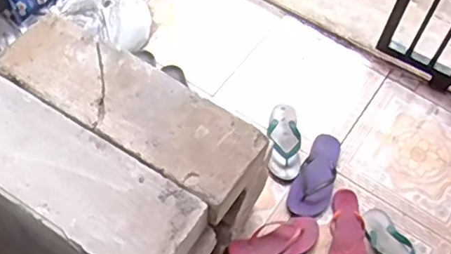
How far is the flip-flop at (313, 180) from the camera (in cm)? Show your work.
Opposite edges: (325, 134), (304, 216)
True size: about 23.3 cm
Size in the image = sqrt((325 - 304)^2 + (216 - 134)^2) = 85 px
Focal length: about 550 px
Distance = focal length * true size / size in the image = 550 * 23.3 / 85 = 150.8 cm
